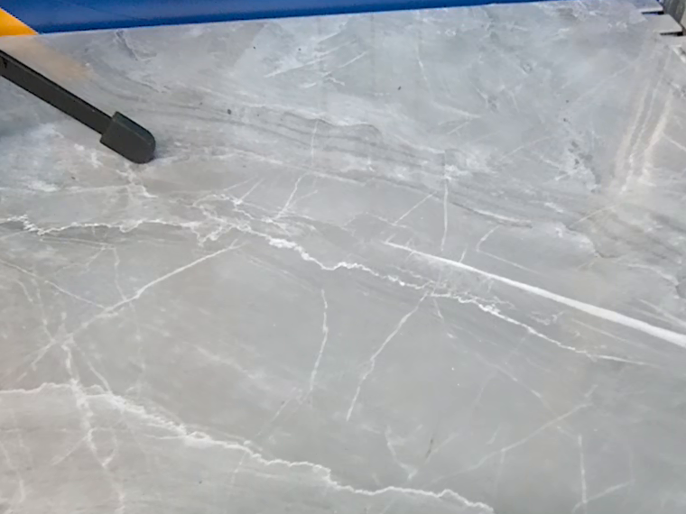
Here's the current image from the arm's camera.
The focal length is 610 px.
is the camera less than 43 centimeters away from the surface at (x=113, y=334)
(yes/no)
yes
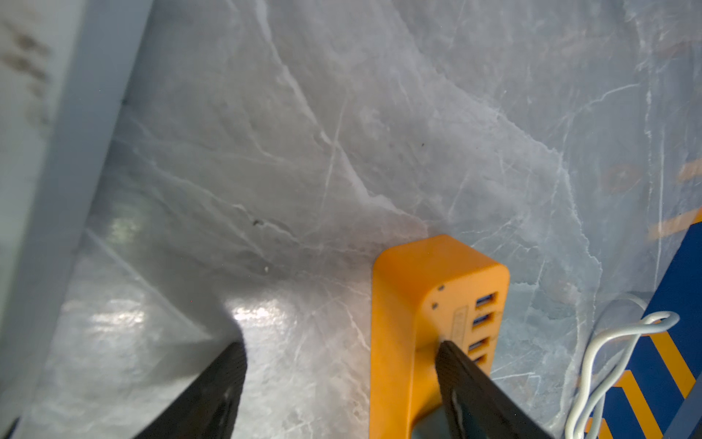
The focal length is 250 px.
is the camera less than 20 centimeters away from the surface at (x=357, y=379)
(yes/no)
yes
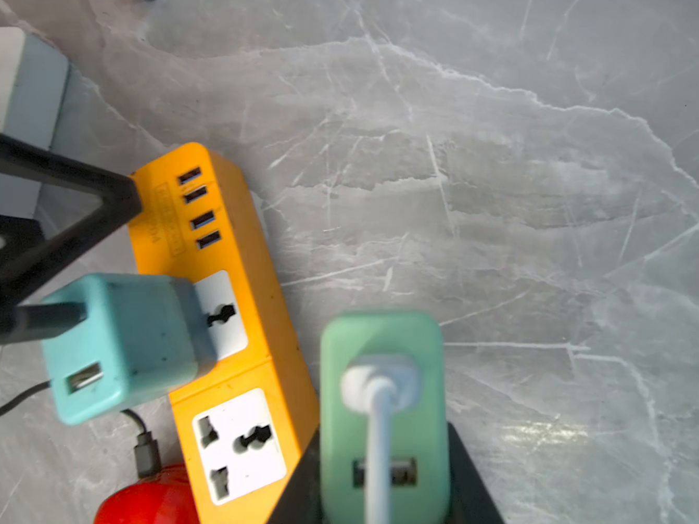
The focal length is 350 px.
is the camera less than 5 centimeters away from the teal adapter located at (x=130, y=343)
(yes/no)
no
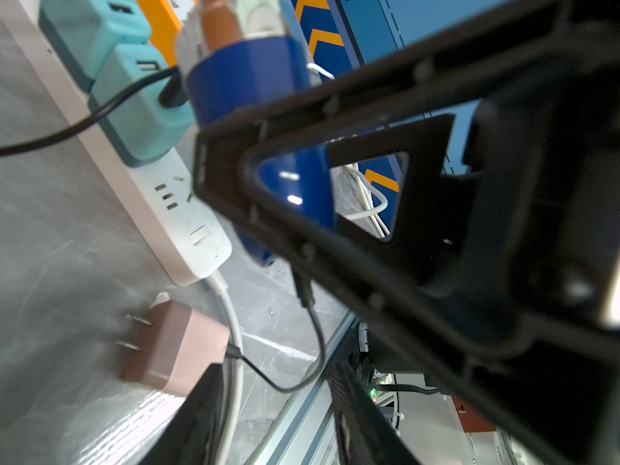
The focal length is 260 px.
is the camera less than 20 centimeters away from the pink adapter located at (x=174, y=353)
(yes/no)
yes
